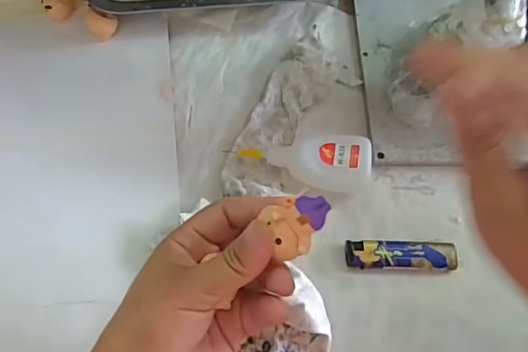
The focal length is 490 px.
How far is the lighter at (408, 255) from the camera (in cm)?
36.8
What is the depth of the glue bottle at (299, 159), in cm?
39.1
